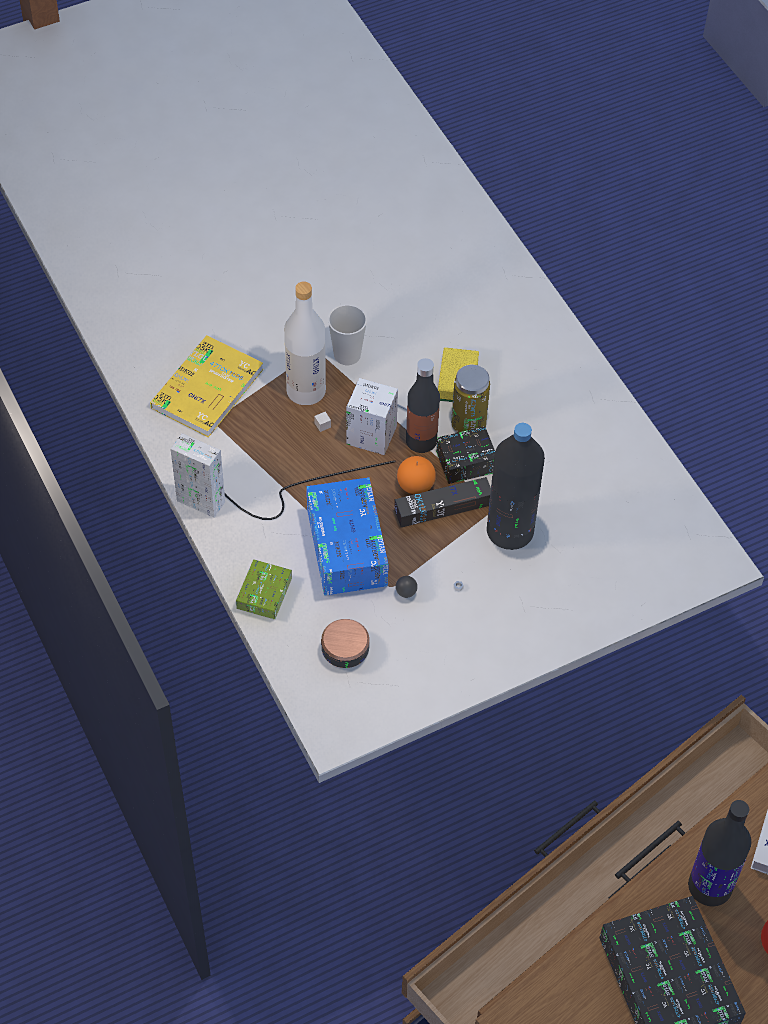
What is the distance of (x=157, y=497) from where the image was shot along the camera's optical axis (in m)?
4.414

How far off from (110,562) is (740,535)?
4.584 ft

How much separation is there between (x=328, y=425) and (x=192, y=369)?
0.293m

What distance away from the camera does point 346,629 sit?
3.469 metres

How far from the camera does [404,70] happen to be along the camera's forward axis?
204.45 inches

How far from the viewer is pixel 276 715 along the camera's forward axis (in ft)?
13.483

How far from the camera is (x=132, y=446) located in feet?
14.737

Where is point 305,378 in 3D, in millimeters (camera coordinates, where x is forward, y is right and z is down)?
(3720, -148, -252)

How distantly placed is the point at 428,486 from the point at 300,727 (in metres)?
0.535

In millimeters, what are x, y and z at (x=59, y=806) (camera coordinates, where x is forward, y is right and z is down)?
(3985, -657, 597)

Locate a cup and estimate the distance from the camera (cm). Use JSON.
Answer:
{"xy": [347, 333], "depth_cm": 375.1}

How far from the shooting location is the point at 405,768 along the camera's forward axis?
4046mm

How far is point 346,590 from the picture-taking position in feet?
11.637

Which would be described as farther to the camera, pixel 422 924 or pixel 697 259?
pixel 697 259

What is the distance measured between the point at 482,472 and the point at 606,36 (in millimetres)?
2033

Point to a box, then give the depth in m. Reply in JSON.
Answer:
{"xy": [371, 416], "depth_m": 3.638}

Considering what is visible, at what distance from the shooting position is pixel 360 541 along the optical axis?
3.524 m

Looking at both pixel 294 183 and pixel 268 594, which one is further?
pixel 294 183

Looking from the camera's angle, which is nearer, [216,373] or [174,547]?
[216,373]
